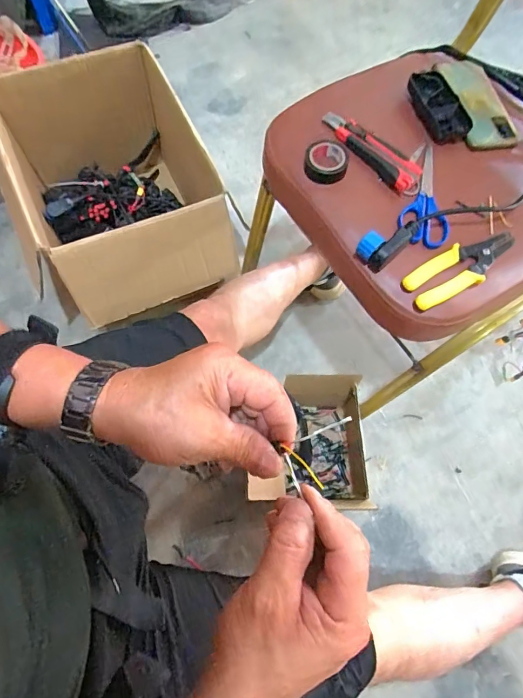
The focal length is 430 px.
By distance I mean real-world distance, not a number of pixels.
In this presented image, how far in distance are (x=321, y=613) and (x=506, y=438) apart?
80.4cm

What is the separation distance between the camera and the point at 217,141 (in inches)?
44.60

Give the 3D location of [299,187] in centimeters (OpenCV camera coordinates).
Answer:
(4.8, -20.4, 53.9)

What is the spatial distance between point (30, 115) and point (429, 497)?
1073 mm

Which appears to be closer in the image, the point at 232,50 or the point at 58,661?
the point at 58,661

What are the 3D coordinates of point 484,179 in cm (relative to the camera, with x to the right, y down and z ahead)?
(29.5, -22.5, 56.6)

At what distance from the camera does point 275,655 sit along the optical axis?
0.732 feet

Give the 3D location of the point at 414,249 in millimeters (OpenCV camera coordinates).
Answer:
(182, -119, 508)

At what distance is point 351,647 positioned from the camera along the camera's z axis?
224 mm

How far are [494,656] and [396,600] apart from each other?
0.34 metres

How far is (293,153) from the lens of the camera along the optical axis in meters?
0.55

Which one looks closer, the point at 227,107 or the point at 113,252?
the point at 113,252

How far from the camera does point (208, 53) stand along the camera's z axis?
1236 mm

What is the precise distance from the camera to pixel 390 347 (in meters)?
0.91

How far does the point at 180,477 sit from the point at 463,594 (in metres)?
0.49

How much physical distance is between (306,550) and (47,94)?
3.049 feet

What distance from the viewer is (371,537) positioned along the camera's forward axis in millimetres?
791

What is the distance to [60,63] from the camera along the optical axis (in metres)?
0.78

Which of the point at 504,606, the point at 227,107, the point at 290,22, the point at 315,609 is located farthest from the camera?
the point at 290,22

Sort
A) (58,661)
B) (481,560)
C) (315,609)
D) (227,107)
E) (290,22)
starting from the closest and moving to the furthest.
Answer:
1. (315,609)
2. (58,661)
3. (481,560)
4. (227,107)
5. (290,22)

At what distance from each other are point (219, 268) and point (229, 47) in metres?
0.87

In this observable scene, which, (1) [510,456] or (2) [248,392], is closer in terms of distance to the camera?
(2) [248,392]

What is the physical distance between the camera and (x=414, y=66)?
2.004 feet
